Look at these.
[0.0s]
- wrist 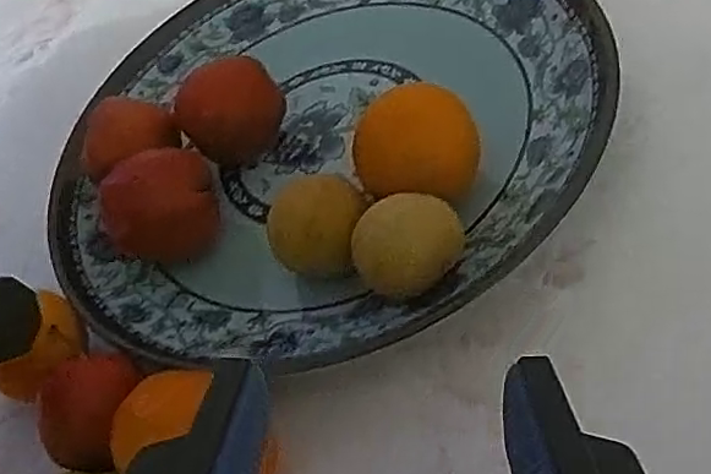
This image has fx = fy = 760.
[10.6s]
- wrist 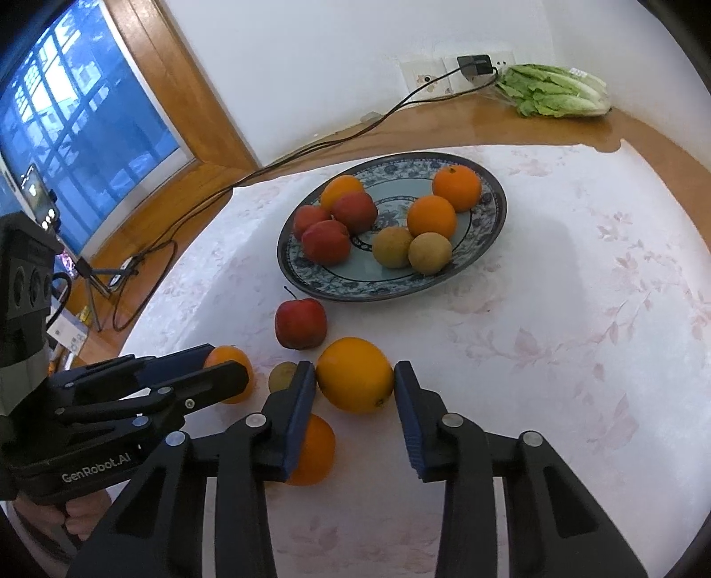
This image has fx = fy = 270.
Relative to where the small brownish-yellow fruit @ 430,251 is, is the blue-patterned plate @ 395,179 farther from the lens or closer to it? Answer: Farther
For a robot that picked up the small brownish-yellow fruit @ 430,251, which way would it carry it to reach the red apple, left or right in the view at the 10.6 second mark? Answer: Left
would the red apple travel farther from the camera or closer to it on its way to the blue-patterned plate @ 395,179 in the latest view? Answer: Farther
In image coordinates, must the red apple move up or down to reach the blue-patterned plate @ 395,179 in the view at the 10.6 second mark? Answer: Up
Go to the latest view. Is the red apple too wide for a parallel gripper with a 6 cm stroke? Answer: No
